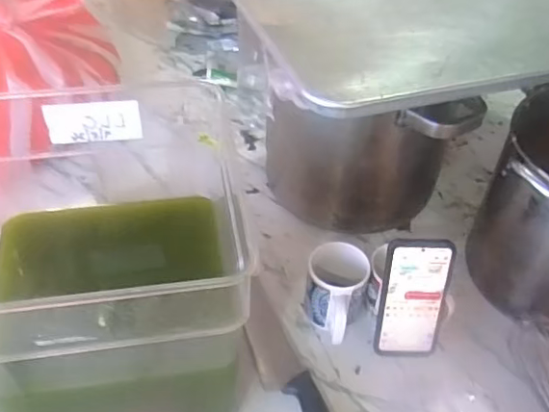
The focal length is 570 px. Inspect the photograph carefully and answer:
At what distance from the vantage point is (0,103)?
0.889 m

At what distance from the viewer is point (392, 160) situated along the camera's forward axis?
0.807m

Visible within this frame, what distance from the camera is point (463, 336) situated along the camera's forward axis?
2.516ft

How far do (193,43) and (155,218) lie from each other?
69.0 centimetres

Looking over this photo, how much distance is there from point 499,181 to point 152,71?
75.5 centimetres

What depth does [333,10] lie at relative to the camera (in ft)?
2.596

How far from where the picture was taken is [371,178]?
2.684 feet

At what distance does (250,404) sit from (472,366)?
0.976 feet

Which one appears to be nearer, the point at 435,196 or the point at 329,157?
the point at 329,157

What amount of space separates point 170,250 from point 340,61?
30.9 cm

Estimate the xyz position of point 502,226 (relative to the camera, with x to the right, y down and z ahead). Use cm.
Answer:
(30.6, 3.0, 76.8)

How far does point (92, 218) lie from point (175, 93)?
37.7cm

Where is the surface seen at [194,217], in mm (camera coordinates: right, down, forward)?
(-100, 16, 714)

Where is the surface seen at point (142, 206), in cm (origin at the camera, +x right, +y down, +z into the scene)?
(-16.3, 0.3, 70.6)

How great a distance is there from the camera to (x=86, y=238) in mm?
711

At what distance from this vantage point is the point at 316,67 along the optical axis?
2.150ft

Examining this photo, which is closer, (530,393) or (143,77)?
(530,393)

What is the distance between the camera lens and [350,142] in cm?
79.9

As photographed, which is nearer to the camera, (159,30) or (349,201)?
(349,201)

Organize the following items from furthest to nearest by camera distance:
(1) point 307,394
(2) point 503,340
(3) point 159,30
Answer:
(3) point 159,30, (2) point 503,340, (1) point 307,394

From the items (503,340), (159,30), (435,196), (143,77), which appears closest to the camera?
(503,340)

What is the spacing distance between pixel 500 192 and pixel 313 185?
0.263 meters

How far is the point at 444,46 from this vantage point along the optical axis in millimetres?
742
